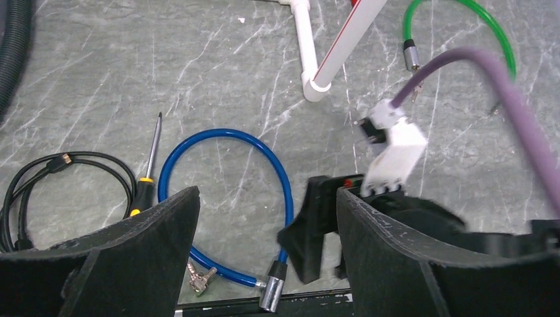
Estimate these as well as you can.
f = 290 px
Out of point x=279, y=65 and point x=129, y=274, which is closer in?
point x=129, y=274
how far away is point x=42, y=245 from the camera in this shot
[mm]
about 334 mm
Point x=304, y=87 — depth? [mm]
about 453 mm
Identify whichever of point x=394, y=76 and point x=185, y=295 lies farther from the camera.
point x=394, y=76
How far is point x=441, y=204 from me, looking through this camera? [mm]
about 477 mm
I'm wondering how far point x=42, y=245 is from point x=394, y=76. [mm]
about 589 mm
